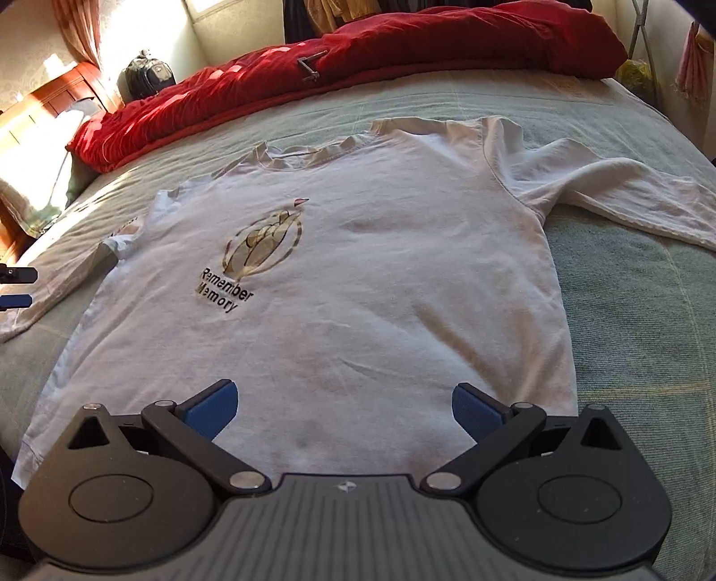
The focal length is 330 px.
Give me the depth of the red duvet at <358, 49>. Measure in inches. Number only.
22.4
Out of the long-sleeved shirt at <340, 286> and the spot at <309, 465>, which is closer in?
spot at <309, 465>
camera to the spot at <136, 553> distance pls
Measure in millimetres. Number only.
32
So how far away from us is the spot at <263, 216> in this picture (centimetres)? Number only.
31.7
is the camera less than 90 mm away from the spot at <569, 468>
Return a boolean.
True
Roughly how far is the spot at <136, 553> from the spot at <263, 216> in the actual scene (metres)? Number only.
0.315
